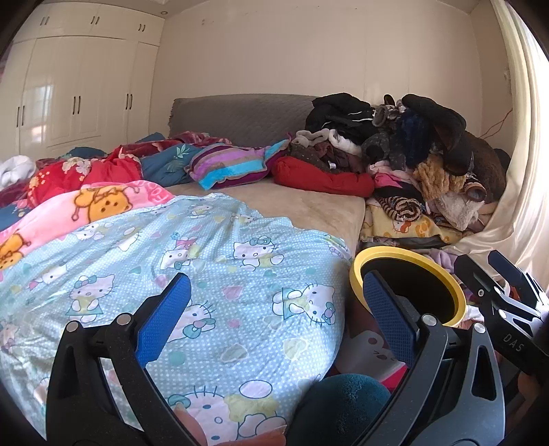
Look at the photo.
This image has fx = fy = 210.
Operator: Report the depth value at the spot at (106, 188). Report lengths in inches. No need to be exact.
Robot: Approx. 19 in.
Operator: Quick one: depth of the spot at (352, 83) in inches? No need to be exact.
Robot: Approx. 58 in.
Operator: What distance separates the spot at (368, 363) from the camera in inches? No need to be exact.
Robot: Approx. 13 in.
Operator: Checking: how far is the spot at (273, 329) from my camera right now in inches? No need to be exact.
Robot: Approx. 10 in.
